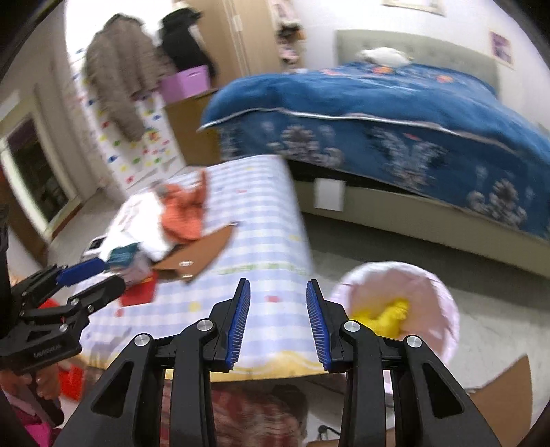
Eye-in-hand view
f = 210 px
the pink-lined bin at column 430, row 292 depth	0.344 meters
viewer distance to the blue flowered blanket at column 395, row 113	0.359 meters
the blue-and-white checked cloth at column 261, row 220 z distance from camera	0.330 meters
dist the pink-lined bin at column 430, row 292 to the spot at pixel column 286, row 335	0.338 meters
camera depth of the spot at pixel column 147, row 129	1.274 meters
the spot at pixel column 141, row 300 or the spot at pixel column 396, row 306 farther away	The spot at pixel column 396, row 306
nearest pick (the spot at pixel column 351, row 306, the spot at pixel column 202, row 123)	The spot at pixel column 351, row 306
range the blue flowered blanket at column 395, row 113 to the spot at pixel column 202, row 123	0.535 meters
